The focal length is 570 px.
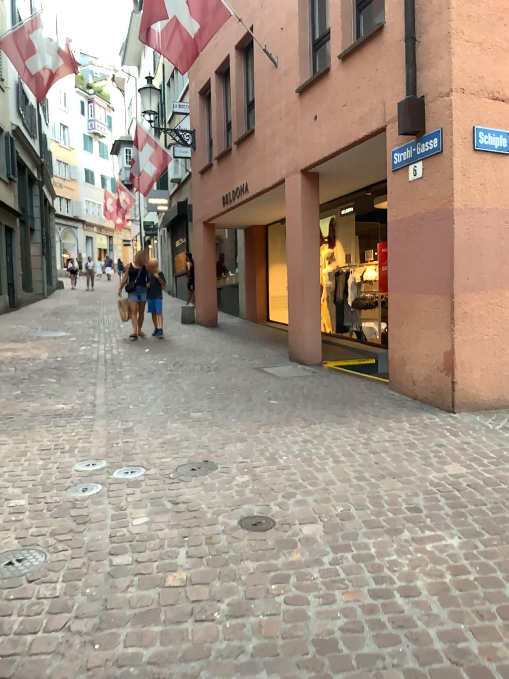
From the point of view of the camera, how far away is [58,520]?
301 centimetres

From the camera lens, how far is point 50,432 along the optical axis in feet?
14.8

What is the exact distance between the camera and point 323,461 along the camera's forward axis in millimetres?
3846

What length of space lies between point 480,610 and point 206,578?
1081 mm

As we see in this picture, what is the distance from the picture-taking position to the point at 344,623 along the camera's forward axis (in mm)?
2068

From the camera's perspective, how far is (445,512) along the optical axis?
2.99 m

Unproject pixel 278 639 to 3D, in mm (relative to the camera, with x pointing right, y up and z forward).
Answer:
(88, -1080, 2004)

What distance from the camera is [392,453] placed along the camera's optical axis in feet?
13.0

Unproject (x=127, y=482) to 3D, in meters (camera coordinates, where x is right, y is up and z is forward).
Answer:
(-0.78, -0.93, 3.53)

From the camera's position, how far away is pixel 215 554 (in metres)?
2.62

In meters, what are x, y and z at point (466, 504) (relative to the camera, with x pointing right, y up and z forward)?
(1.15, -0.93, 3.08)

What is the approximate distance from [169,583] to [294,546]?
0.61 metres

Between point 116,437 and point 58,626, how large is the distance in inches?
93.0

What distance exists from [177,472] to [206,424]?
44.4 inches

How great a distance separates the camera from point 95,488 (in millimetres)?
3436

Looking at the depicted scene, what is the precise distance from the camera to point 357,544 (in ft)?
8.77
